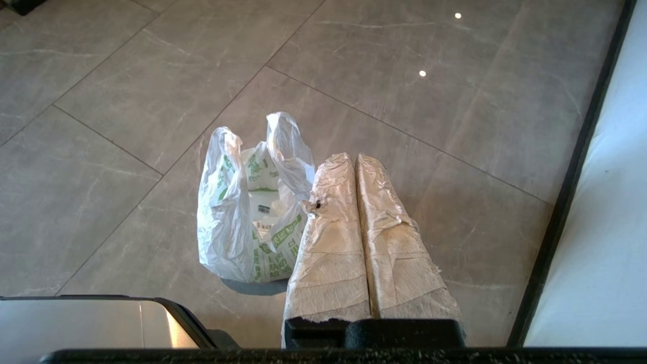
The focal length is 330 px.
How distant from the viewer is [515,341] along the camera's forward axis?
2.054 ft

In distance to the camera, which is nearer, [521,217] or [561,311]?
[561,311]

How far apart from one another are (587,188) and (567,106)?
0.298 meters

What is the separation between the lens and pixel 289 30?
3.299 feet

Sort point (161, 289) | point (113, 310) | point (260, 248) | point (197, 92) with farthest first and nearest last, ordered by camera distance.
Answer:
1. point (197, 92)
2. point (161, 289)
3. point (260, 248)
4. point (113, 310)

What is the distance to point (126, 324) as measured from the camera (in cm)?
41.3

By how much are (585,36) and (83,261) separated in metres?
1.484

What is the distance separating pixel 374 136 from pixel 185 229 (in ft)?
1.653

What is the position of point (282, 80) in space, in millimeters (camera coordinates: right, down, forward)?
(-113, -289, 918)

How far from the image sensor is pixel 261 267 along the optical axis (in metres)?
0.552

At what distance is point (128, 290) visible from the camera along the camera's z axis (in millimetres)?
678

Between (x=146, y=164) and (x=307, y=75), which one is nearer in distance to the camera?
(x=146, y=164)

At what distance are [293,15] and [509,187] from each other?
2.640 ft

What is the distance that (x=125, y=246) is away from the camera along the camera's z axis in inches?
28.31

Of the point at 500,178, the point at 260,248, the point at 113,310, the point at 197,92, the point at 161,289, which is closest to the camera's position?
the point at 113,310

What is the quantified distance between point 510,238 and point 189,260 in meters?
0.704

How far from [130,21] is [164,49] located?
18.2cm

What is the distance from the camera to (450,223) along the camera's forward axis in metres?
0.731

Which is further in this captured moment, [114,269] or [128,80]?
[128,80]

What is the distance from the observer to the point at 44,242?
0.725 metres

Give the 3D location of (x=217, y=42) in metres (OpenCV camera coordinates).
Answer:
(-0.316, -0.426, 0.986)

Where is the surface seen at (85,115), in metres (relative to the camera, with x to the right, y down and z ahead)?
(-0.635, -0.182, 0.875)

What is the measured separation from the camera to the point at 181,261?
27.67 inches
